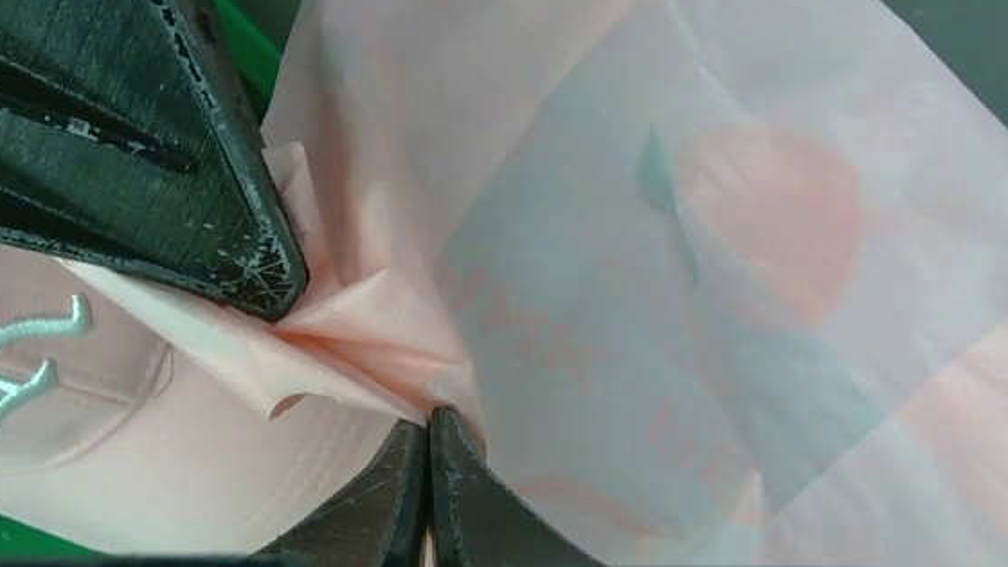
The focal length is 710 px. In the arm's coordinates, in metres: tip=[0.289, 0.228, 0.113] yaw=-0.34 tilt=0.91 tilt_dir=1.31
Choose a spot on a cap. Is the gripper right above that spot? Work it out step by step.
Cap: pixel (26, 396)
Spot straight below the gripper: (461, 396)
Gap right in the image ≈ -0.101 m
Gap up in the image ≈ 0.004 m
Image right, in the arm's axes = (cos(yaw), sin(yaw)) = (cos(-0.34), sin(-0.34)) = (0.943, -0.333)
Image up, in the arm's axes = (-sin(yaw), cos(yaw)) = (0.333, 0.943)
Move = gap right × image right + gap up × image up = -0.101 × (0.943, -0.333) + 0.004 × (0.333, 0.943) = (-0.094, 0.037) m
Goal = tip + move = (0.289, 0.228) + (-0.094, 0.037) = (0.195, 0.265) m
Distance to move = √((-0.094)² + 0.037²) = 0.101 m
Lined up (within 0.02 m)? 0.101 ≥ 0.02, so no
